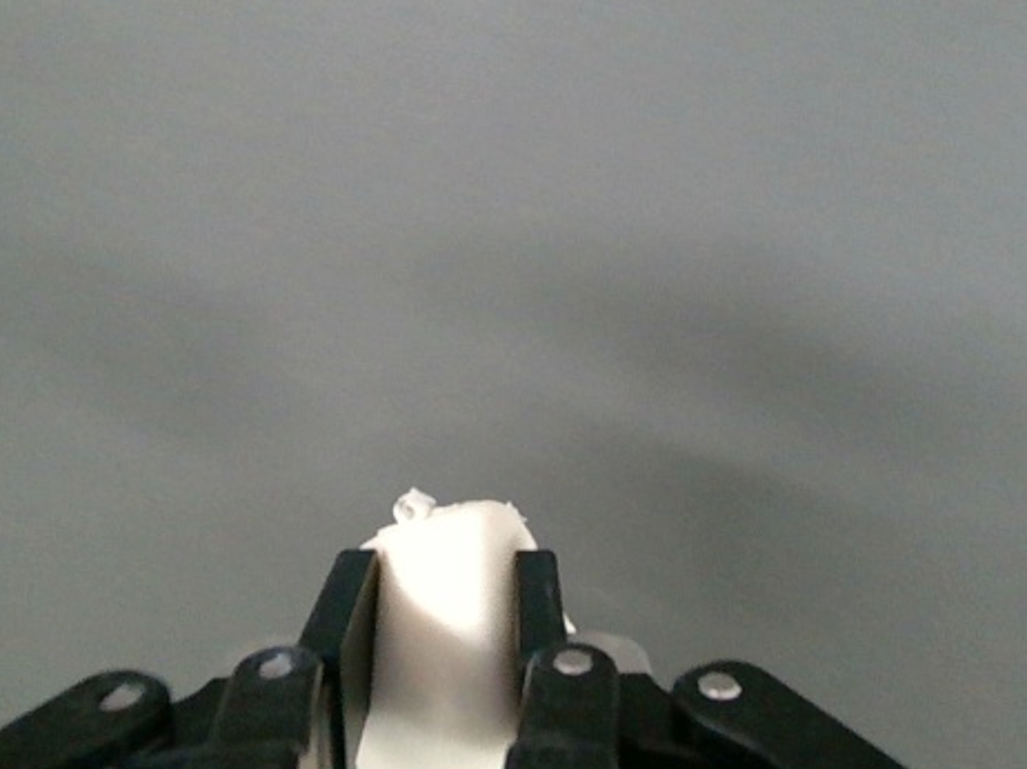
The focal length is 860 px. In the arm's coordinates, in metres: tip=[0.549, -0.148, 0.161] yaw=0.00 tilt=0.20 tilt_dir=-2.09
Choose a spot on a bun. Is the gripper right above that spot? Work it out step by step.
Bun: pixel (443, 647)
Going straight down, the gripper lands at: (448, 637)
Error right in the image: about 0.003 m
Error up in the image: about 0.011 m
Image right, in the arm's axes = (cos(yaw), sin(yaw)) = (cos(0.00), sin(0.00)) = (1.000, 0.000)
Image up, in the arm's axes = (-sin(yaw), cos(yaw)) = (0.000, 1.000)
Move = error right * image right + error up * image up = 0.003 * (1.000, 0.000) + 0.011 * (0.000, 1.000) = (0.003, 0.011) m
Target = tip + move = (0.549, -0.148) + (0.003, 0.011) = (0.552, -0.137) m
Distance to move = sqrt(0.003^2 + 0.011^2) = 0.011 m
Lined up (within 0.02 m)? 0.011 < 0.02, so yes
